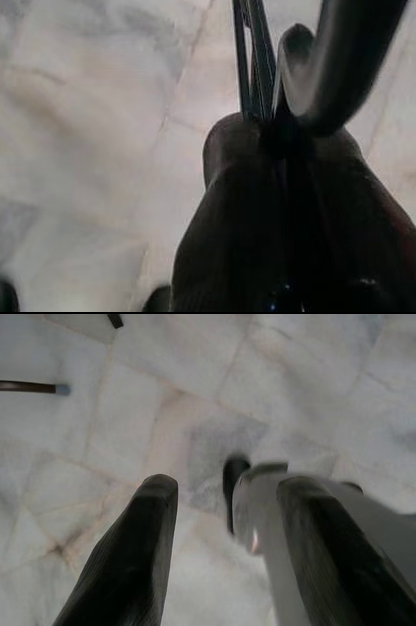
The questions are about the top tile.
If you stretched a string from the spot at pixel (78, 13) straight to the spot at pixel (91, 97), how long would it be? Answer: 14.2 centimetres
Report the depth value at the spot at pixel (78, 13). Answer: 69.1 centimetres
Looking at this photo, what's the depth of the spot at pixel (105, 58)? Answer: 68.5 centimetres
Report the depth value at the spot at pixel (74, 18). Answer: 69.1 centimetres
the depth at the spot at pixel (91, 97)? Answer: 68.1 centimetres
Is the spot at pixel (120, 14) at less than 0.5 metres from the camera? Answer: No
